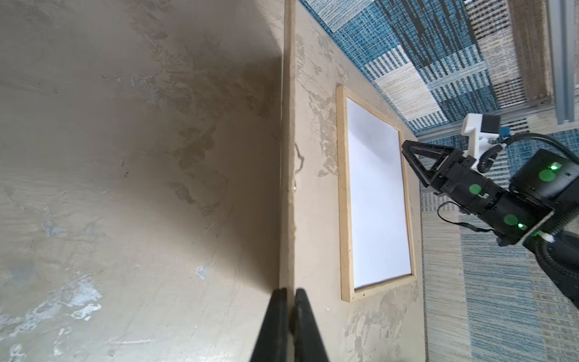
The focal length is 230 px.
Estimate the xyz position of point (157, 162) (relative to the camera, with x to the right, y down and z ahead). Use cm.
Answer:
(-15.6, -2.1, 27.4)

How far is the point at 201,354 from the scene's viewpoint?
0.283 metres

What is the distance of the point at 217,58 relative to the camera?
0.345 metres

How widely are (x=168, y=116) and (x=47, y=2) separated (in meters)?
0.143

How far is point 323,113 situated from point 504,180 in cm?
61.8

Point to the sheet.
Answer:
[288,148]

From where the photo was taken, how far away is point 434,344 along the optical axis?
2.337 feet

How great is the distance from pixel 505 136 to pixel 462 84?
1.281 feet

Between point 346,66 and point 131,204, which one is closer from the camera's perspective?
point 131,204

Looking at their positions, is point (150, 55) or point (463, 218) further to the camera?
point (463, 218)

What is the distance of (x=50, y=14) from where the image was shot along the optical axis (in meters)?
0.224

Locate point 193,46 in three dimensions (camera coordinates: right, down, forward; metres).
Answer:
(-0.136, -0.178, 0.322)

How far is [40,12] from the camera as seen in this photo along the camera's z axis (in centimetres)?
22.0

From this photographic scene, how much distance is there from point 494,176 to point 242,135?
796mm

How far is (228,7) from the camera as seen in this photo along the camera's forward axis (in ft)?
1.216

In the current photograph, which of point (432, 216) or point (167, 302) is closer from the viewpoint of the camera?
point (167, 302)

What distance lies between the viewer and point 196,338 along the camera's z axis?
281mm

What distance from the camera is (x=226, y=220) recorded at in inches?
12.74
